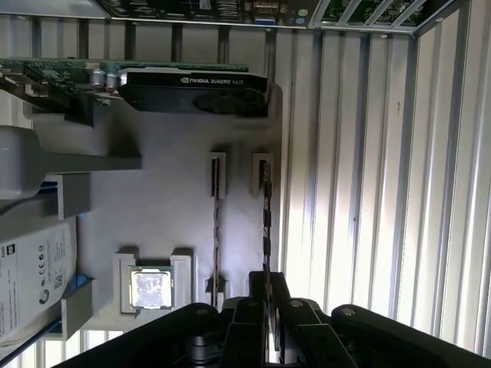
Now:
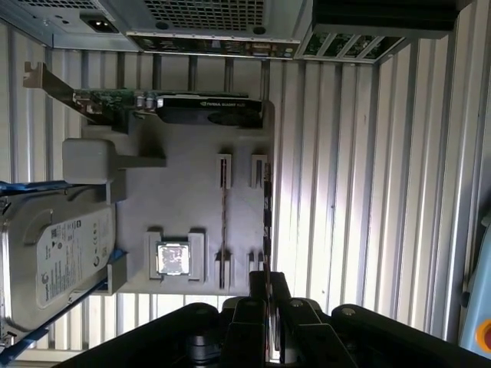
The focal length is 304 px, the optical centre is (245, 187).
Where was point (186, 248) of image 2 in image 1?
[167, 274]
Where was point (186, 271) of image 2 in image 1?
[168, 303]
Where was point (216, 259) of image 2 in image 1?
[207, 288]
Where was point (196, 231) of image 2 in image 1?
[181, 252]
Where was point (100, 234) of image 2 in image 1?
[51, 258]
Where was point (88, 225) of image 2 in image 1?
[29, 248]
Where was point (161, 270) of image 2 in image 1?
[135, 302]
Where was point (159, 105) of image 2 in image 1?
[123, 83]
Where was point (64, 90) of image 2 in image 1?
out of view
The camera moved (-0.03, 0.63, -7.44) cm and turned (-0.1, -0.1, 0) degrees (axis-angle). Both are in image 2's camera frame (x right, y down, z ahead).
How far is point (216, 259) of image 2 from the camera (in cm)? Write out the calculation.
Same point in image 1: (207, 288)
Lens distortion: small
Without the rotation = (207, 288) rotated by (0.1, 0.1, 0) degrees = (208, 287)
Disparity in y = 287 - 259 = 28 px
Pixels from centre = 287 - 187 = 100 px
Depth = (focal length * move down - pixels from centre * move ahead) / disparity = (304 * 0.63 - 100 * (-7.44)) / 28 = (191.52 - (-744)) / 28 = 935.52 / 28 = 33.4 cm
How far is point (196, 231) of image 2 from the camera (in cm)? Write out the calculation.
Same point in image 1: (181, 252)
Lens distortion: small
Without the rotation = (181, 252) rotated by (0.1, 0.1, 0) degrees = (182, 251)
Disparity in y = 251 - 231 = 20 px
Pixels from centre = 251 - 187 = 64 px
Depth = (focal length * move down - pixels from centre * move ahead) / disparity = (304 * 0.63 - 64 * (-7.44)) / 20 = (191.52 - (-476.16)) / 20 = 667.68 / 20 = 33.4 cm
